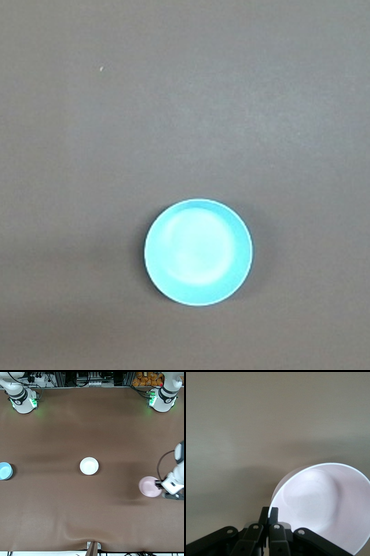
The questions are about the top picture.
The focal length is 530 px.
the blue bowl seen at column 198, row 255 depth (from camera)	0.627m
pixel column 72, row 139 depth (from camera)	0.624m
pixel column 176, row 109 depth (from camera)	0.630m
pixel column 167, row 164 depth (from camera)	0.632m
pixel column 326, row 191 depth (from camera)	0.641m
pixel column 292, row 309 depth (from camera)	0.643m
